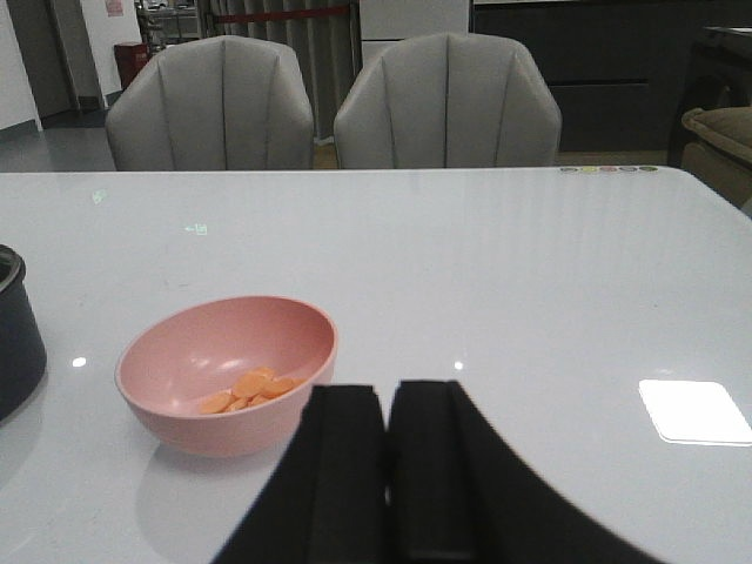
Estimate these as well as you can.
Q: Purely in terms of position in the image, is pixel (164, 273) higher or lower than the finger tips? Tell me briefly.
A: In the image, pixel (164, 273) appears higher than the finger tips.
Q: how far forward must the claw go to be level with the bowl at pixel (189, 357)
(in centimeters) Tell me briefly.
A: 26.0 cm along the approach axis.
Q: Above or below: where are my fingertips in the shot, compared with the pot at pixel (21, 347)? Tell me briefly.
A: The fingertips appear below the pot at pixel (21, 347) in the shot.
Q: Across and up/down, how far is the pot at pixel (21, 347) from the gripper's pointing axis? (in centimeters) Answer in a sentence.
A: Aligning the claw with the pot at pixel (21, 347) in the gripper's own frame takes 25.4 cm to the left and 12.7 cm down.
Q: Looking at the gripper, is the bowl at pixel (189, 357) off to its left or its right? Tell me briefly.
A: Left!
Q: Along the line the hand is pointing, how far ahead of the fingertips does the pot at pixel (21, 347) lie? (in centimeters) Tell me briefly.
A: Still 26.7 cm.
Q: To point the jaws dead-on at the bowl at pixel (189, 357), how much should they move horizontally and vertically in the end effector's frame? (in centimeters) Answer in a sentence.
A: The gripper should go 13.4 cm to the left and 13.1 cm down.
